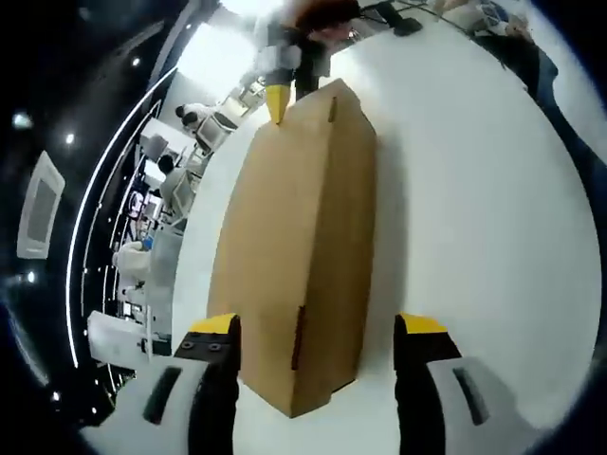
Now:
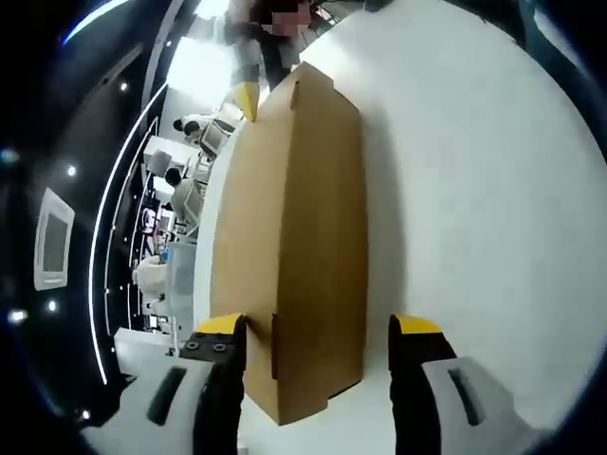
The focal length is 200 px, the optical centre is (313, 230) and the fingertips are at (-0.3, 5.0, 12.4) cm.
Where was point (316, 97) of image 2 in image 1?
[347, 113]
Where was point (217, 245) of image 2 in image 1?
[224, 239]
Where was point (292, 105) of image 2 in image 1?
[330, 118]
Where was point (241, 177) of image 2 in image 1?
[260, 176]
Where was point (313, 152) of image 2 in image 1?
[340, 164]
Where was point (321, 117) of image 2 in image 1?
[348, 132]
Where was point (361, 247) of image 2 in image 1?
[367, 254]
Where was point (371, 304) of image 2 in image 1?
[370, 308]
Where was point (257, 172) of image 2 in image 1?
[282, 175]
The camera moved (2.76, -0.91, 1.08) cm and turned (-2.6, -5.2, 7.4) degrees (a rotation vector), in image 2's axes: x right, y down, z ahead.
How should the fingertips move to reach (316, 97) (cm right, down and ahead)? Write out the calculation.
Same point in image 1: (347, 113)
Lens distortion: noticeable, but triangulation still works here
With the camera's turn undone = (347, 113) rotated by (2.6, 5.2, -7.4) degrees = (350, 94)
Parallax in x = 350 - 316 = 34 px
Pixels from centre = 350 - 313 = 37 px
Depth = (focal length * move right - pixels from centre * move ahead) / parallax = (200 * 2.76 - 37 * 1.08) / 34 = (552 - 39.96) / 34 = 512.04 / 34 = 15.1 cm
Right of the camera: about 0.2 cm
Down from the camera: about -12.0 cm
From the fingertips = (right, down, depth) - fingertips = (0.2, -12.0, 15.1) - (-0.3, 5.0, 12.4) = (0.5, -17.0, 2.7) cm
Between the fingers? no
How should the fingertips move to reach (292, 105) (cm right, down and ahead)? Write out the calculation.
Same point in image 1: (330, 118)
Lens distortion: noticeable, but triangulation still works here
With the camera's turn undone = (330, 118) rotated by (2.6, 5.2, -7.4) degrees = (333, 102)
Parallax in x = 333 - 292 = 41 px
Pixels from centre = 333 - 313 = 20 px
Depth = (focal length * move right - pixels from centre * move ahead) / parallax = (200 * 2.76 - 20 * 1.08) / 41 = (552 - 21.6) / 41 = 530.4 / 41 = 12.9 cm
Right of the camera: about -1.6 cm
Down from the camera: about -9.4 cm
From the fingertips = (right, down, depth) - fingertips = (-1.6, -9.4, 12.9) - (-0.3, 5.0, 12.4) = (-1.3, -14.4, 0.5) cm
Between the fingers? no
